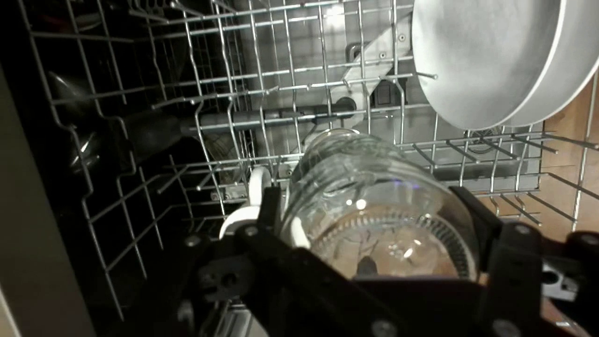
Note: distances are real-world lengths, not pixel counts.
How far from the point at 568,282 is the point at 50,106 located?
1.187 feet

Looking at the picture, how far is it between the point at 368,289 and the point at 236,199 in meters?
0.408

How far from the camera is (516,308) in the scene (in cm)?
7.5

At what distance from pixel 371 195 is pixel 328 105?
0.943 ft

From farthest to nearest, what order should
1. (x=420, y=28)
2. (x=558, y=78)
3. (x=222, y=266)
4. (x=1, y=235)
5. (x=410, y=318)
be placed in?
(x=420, y=28) → (x=558, y=78) → (x=1, y=235) → (x=222, y=266) → (x=410, y=318)

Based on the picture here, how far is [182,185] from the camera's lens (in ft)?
1.562

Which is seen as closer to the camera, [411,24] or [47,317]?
[47,317]

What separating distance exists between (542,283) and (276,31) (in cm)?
40.3

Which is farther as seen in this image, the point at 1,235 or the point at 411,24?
the point at 411,24

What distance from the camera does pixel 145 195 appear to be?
43.3 cm

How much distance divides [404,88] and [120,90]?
342 mm

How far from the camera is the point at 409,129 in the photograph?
450 millimetres

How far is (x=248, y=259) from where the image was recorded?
0.358ft

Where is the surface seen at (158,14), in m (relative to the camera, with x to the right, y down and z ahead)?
(-0.172, -0.188, 0.415)

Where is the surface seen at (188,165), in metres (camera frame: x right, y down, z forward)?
(-0.147, -0.005, 0.448)

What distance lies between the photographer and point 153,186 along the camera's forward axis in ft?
1.468

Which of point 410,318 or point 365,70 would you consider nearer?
point 410,318

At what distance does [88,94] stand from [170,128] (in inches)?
3.66

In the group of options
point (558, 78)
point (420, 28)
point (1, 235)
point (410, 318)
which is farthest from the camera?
point (420, 28)

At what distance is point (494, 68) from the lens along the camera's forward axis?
1.000ft

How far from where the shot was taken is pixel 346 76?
1.448 ft

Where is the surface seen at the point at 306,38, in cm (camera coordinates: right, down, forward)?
(0.7, -16.3, 42.7)

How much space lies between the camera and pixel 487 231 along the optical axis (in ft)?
0.419
